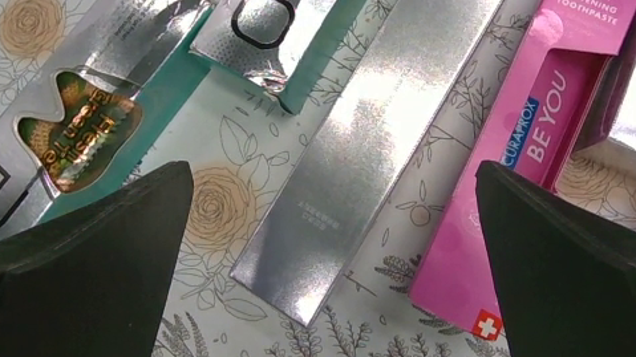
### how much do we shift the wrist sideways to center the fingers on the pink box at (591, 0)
Right by 10.6 centimeters

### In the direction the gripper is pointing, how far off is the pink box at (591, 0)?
About 9.1 centimeters

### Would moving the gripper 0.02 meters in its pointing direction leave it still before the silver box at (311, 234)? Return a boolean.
False

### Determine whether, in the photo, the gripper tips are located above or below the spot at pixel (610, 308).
Above

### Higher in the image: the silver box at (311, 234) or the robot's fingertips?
The robot's fingertips

